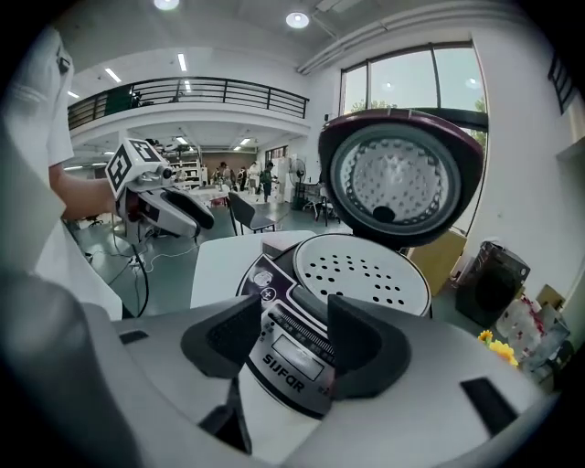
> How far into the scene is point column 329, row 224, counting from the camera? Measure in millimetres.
Maybe 3187 mm.
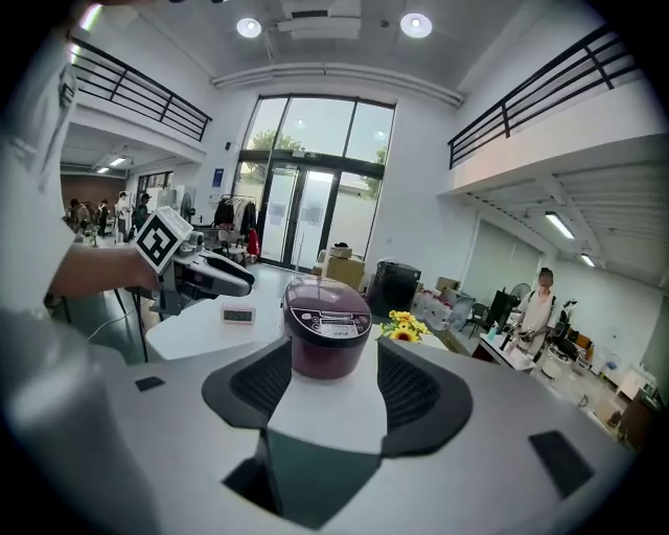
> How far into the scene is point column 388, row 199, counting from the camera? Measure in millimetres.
Maybe 2971 mm.
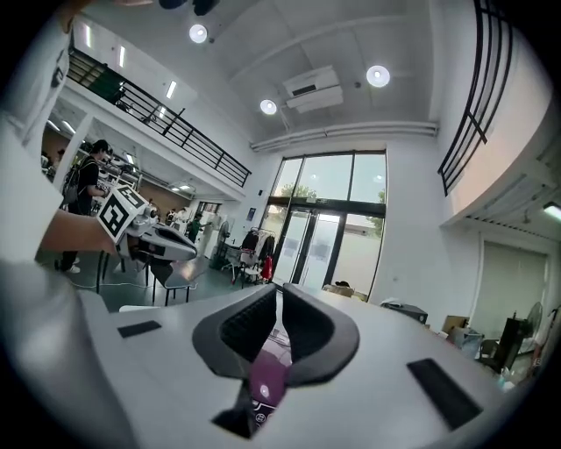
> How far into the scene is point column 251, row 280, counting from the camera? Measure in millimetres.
Maybe 3323 mm.
